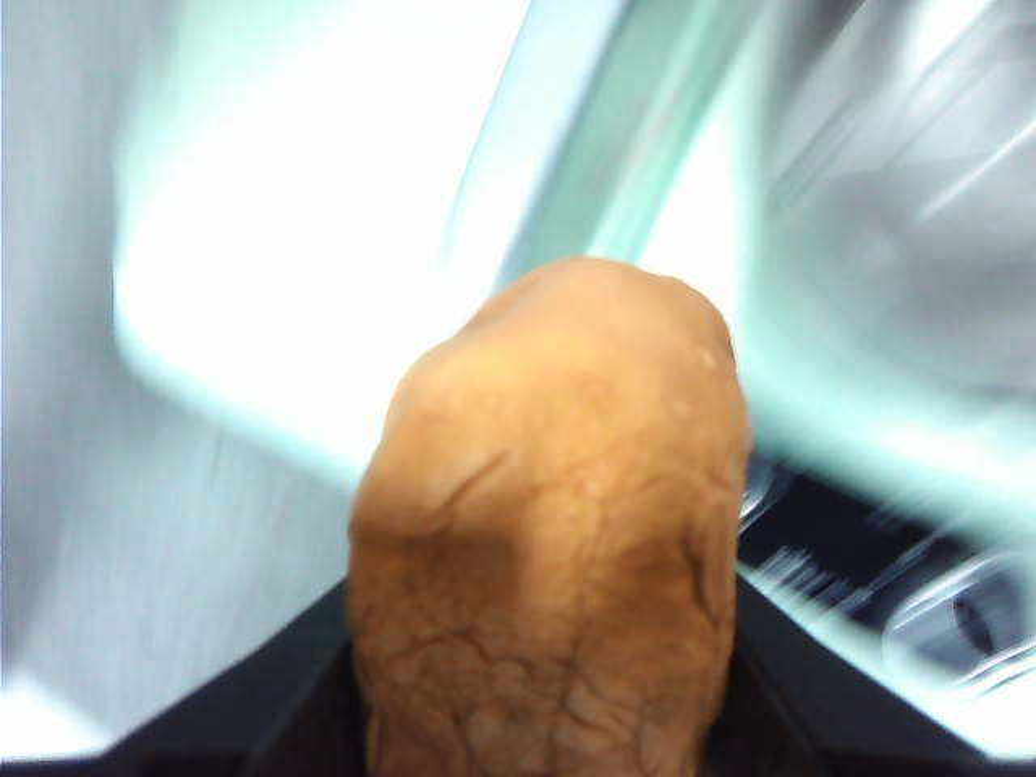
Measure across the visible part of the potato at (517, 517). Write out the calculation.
Real size ≈ 4.4 cm
Edges: (352, 517), (737, 517)
Size in pixels = 737 - 352 = 385 px
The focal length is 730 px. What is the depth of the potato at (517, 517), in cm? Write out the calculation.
Distance = focal length · real size / size in pixels = 730 · 4.4 / 385 = 8.3 cm
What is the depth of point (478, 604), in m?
0.078
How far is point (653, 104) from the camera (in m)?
0.209
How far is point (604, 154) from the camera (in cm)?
20.8
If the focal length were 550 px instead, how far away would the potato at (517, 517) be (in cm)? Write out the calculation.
Distance = focal length · real size / size in pixels = 550 · 4.4 / 385 = 6.3 cm
